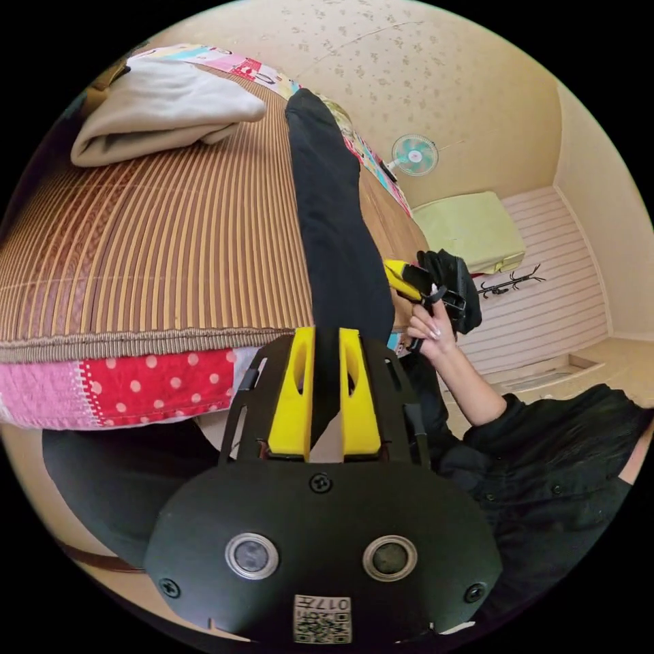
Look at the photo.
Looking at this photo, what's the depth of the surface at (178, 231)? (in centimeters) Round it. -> The z-distance from the camera to the surface at (178, 231) is 11 cm.
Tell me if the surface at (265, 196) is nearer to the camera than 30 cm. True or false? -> true
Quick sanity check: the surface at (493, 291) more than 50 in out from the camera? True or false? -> true
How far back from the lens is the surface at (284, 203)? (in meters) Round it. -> From where the picture was taken, the surface at (284, 203) is about 0.21 m away.
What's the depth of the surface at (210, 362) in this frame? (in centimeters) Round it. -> The estimated depth of the surface at (210, 362) from the camera is 13 cm.
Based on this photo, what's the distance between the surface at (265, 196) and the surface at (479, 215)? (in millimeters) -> Taking depth into account, the surface at (265, 196) and the surface at (479, 215) are 2358 mm apart.
